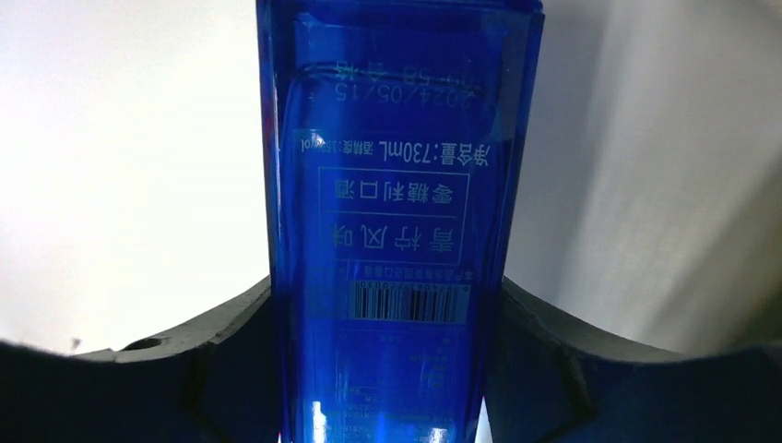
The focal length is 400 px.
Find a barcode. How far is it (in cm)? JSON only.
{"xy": [384, 300], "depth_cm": 9.9}
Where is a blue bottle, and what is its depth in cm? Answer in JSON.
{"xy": [397, 77], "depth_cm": 8.5}
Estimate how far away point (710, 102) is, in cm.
12.4
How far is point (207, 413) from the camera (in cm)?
6.6
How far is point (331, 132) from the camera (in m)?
0.09
